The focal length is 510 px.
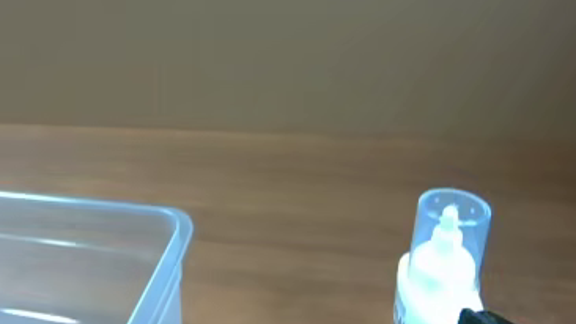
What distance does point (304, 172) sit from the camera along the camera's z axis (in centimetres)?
54.8

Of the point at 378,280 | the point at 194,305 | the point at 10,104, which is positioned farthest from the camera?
the point at 10,104

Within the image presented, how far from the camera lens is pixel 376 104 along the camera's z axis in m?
0.615

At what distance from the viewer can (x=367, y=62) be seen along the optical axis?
0.590 meters

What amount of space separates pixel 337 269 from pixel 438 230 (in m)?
0.186

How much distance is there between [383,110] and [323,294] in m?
0.296

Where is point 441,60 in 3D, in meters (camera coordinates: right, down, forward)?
(0.167, -0.113, 0.585)

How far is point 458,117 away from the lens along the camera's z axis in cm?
61.7

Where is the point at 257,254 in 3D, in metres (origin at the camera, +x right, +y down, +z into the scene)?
(-0.026, 0.075, 0.423)

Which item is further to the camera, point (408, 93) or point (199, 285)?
point (408, 93)

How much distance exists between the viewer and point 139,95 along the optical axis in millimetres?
626

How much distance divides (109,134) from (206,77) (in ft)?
0.484

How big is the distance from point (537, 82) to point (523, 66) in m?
0.025

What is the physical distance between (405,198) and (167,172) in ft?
0.801

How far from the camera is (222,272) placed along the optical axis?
39.9 cm

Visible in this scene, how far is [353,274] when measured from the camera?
0.403 m

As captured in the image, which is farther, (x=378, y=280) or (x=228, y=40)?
(x=228, y=40)

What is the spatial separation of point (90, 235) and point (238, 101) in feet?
1.137

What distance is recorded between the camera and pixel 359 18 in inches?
22.33

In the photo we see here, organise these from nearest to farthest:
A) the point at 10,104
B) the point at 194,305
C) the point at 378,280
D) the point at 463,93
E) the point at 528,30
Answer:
the point at 194,305 < the point at 378,280 < the point at 528,30 < the point at 463,93 < the point at 10,104

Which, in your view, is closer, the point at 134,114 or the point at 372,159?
the point at 372,159

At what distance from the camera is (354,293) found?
1.263 feet

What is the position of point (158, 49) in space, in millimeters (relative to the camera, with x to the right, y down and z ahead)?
(-156, -135, 596)
